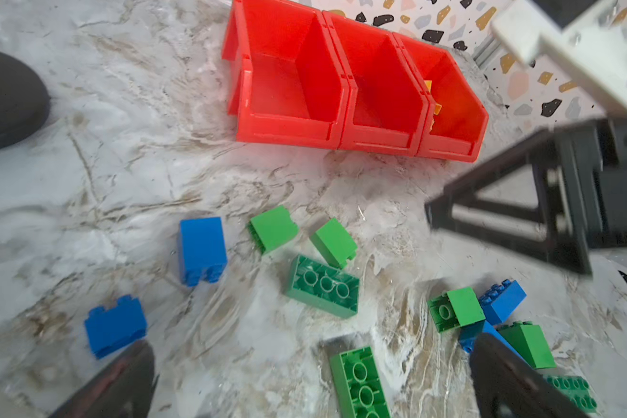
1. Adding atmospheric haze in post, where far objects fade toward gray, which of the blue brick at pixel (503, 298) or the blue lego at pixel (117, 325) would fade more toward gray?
the blue brick
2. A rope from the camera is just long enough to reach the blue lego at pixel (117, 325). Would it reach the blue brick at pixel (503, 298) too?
no
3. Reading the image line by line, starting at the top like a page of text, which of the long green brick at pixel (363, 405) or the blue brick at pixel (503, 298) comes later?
the long green brick
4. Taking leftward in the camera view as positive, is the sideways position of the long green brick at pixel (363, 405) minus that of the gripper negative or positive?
negative
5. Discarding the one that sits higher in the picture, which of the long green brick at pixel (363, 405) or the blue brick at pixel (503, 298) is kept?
the long green brick
